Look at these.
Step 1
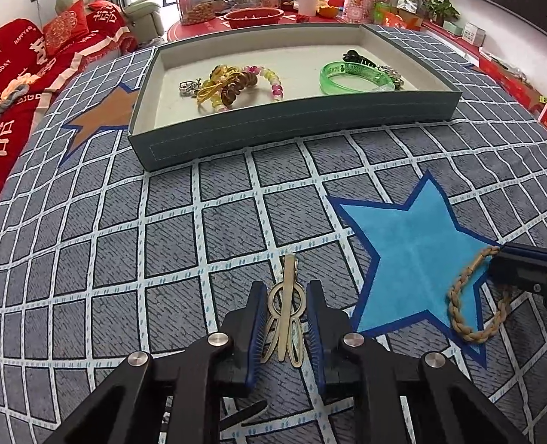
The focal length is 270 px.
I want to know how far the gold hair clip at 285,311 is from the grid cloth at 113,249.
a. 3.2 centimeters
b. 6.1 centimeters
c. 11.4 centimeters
c
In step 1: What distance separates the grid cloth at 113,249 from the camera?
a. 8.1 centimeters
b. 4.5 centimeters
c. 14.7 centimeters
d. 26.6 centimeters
c
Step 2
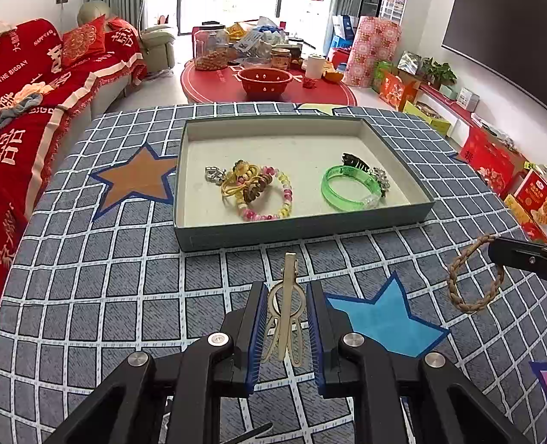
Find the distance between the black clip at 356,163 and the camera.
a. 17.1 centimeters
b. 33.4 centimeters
b
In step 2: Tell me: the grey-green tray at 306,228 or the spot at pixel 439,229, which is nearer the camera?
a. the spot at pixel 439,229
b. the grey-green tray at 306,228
b
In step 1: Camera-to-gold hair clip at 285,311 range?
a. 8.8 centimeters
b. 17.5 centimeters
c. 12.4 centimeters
c
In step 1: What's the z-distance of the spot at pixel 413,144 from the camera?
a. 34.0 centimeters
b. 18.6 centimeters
b
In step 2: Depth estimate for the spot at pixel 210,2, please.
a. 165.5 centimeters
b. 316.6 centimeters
b
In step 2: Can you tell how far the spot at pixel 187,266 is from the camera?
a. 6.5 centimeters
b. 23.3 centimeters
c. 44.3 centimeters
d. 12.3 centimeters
b
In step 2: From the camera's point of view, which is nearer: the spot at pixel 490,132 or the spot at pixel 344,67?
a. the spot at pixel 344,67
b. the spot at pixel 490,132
b
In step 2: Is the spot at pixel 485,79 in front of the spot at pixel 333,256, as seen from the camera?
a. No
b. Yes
a
